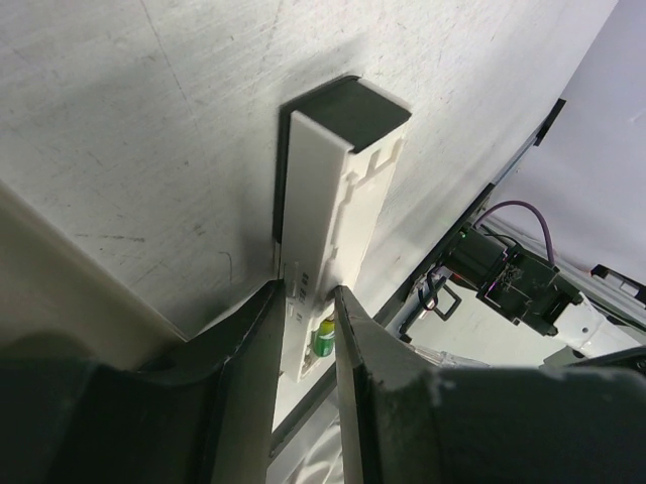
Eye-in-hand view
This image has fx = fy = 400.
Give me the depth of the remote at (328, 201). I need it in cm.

10.3 centimetres

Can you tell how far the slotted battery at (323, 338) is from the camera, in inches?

6.8 inches

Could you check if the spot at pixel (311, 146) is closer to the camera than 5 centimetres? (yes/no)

no

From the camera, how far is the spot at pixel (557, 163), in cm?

68.3 centimetres

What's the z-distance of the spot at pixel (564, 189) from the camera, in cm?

70.9 centimetres

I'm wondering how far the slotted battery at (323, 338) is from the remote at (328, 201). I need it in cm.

8.6 centimetres

